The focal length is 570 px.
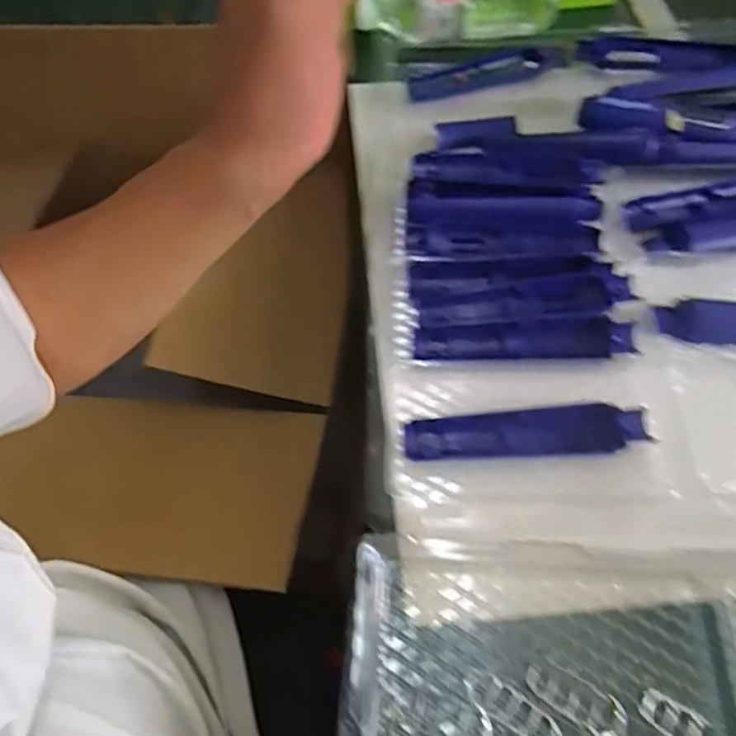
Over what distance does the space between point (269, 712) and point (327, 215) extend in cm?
58.1

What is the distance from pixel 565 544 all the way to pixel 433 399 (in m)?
0.136

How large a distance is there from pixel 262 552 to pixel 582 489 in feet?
0.892

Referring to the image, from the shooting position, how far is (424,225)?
49.9 centimetres

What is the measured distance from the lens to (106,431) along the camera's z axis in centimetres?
45.1

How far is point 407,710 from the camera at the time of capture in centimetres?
32.0

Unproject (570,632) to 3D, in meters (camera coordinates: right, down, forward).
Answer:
(0.122, 0.159, 0.343)

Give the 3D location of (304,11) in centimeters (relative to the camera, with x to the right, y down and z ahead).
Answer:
(-2.6, -14.9, 23.8)

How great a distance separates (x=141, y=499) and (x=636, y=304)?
1.400 feet

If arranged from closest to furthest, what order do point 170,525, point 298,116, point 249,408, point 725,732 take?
point 298,116
point 725,732
point 170,525
point 249,408

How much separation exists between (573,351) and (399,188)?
22.1 centimetres

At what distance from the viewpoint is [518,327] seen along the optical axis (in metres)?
0.444

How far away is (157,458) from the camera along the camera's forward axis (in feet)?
1.544

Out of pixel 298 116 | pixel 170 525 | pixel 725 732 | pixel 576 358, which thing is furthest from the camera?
pixel 170 525

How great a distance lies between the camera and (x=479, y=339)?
1.463 ft

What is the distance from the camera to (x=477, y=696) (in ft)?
1.068

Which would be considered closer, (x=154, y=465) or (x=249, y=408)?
(x=154, y=465)

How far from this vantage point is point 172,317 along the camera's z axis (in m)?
0.838

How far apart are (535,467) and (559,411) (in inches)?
1.74

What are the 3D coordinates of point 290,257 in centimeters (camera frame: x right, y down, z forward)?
(-11.0, -15.8, 81.0)

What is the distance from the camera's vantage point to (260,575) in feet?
1.604

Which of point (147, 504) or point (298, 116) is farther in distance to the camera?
point (147, 504)

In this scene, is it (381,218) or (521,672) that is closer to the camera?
(521,672)
